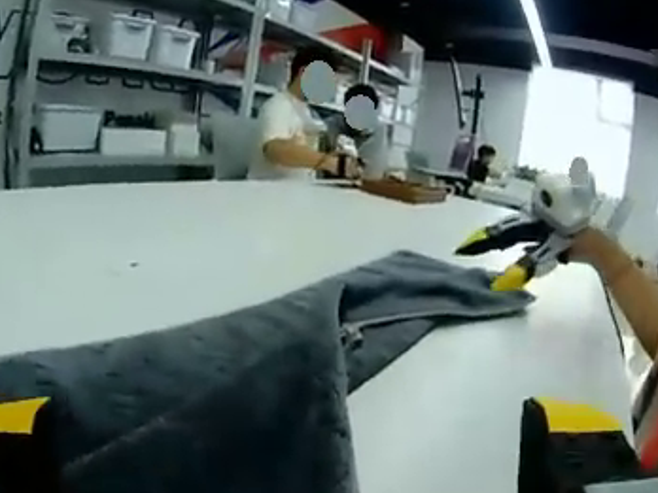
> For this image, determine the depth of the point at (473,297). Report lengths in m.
0.537 m
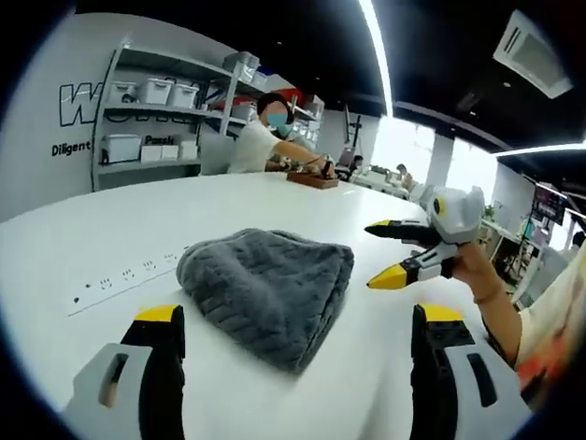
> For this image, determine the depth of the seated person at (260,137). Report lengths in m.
1.298 m
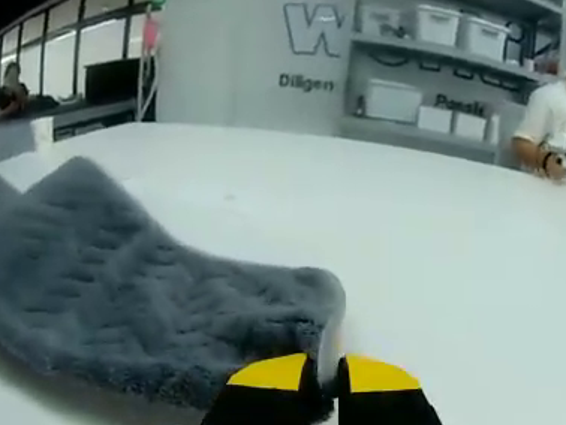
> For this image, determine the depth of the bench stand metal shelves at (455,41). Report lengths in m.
1.575 m
